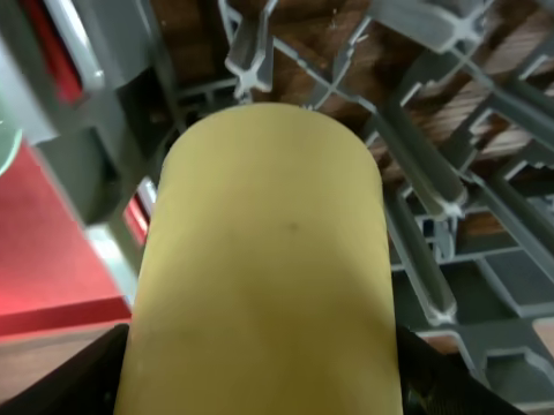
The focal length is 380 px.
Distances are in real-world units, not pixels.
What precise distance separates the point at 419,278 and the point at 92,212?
0.13 metres

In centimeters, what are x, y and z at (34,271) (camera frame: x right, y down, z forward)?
(-17.4, 4.6, 25.8)

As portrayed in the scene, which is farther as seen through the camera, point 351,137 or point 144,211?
point 144,211

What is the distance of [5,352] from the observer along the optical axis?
1.043ft

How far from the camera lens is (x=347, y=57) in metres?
0.16

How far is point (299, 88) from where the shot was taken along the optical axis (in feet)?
0.62

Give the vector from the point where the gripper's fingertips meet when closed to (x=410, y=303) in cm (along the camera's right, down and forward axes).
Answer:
(8.3, 2.2, 12.8)

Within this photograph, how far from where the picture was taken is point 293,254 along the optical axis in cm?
7.6

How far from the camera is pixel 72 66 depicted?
117mm

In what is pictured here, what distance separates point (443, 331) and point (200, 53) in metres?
0.19

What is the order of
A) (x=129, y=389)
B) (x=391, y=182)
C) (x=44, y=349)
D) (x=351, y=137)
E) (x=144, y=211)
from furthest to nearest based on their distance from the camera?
(x=44, y=349) → (x=391, y=182) → (x=144, y=211) → (x=351, y=137) → (x=129, y=389)

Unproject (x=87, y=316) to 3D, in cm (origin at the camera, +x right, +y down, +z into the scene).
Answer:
(-14.3, 8.2, 27.4)

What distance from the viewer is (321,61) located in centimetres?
18.2

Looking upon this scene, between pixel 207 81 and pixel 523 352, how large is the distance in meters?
0.20

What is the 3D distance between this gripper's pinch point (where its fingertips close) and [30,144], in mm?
81

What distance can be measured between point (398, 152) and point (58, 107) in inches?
4.80

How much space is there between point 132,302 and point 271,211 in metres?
0.08

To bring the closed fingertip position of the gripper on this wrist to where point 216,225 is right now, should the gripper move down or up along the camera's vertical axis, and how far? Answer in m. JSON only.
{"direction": "up", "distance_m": 0.031}

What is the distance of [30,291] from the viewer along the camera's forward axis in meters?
0.27

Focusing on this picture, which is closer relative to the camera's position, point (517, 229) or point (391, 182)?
point (517, 229)

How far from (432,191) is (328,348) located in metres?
0.08

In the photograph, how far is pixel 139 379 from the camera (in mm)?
71

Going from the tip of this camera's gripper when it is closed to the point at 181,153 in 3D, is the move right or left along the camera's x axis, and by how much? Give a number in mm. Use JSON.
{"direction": "left", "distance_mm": 20}

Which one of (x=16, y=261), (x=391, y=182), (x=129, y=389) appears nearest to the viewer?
(x=129, y=389)

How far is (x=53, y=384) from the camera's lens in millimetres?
61

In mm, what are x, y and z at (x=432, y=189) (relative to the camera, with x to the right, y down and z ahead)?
(51, -6, 126)

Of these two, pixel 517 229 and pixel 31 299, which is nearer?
pixel 517 229
